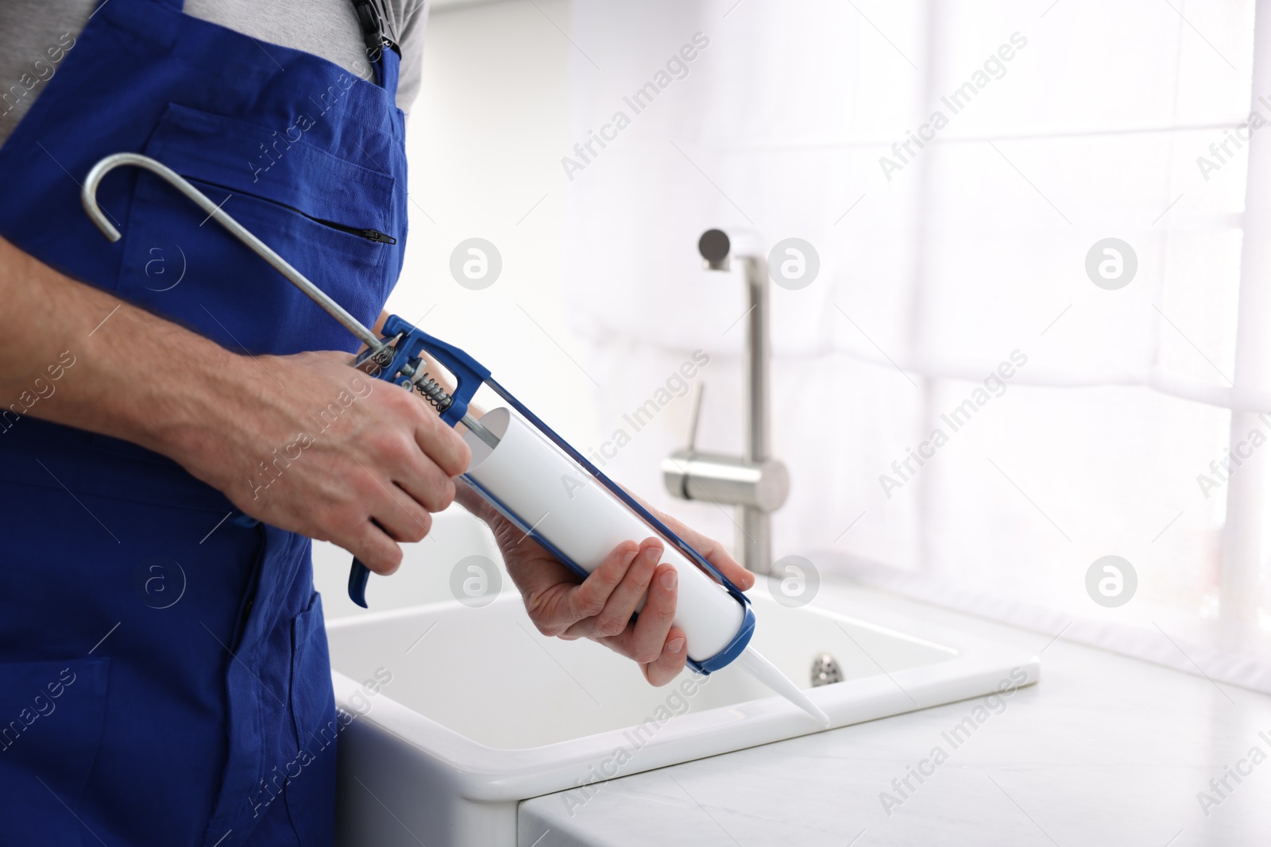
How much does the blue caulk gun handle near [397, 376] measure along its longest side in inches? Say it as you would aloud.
Six inches.
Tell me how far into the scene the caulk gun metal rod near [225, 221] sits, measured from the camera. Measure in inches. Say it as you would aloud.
Thirty-four inches.
